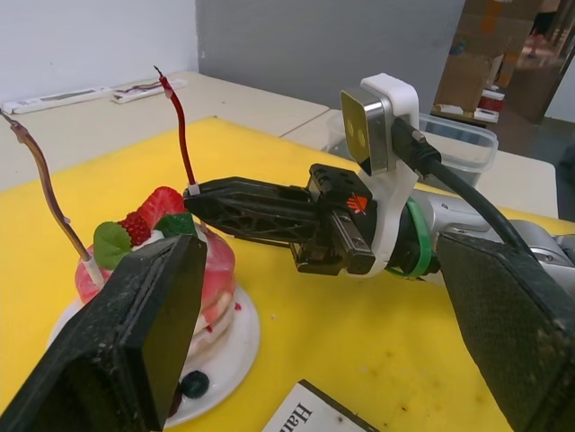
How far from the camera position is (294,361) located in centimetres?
22.0

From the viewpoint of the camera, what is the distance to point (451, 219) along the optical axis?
0.686ft

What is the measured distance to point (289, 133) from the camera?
604mm

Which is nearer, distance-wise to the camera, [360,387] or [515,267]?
[515,267]

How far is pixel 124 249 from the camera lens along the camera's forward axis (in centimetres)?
16.3

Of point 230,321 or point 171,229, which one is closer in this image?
point 171,229

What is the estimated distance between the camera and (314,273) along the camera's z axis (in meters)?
0.211

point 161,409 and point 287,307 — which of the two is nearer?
point 161,409

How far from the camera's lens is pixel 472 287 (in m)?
0.082

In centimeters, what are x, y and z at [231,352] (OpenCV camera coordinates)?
(-3.3, 8.0, 20.5)

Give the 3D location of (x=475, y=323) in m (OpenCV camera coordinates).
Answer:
(0.043, 0.025, 0.081)

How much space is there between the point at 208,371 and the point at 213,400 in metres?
0.015

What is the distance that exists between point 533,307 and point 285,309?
0.664ft

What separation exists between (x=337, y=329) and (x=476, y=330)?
16.9 centimetres

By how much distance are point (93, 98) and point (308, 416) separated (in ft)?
2.266

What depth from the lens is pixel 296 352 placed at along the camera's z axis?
0.224 metres

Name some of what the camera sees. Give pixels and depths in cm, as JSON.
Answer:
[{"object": "plate", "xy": [236, 337], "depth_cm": 21.3}]

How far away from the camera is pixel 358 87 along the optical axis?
177 mm
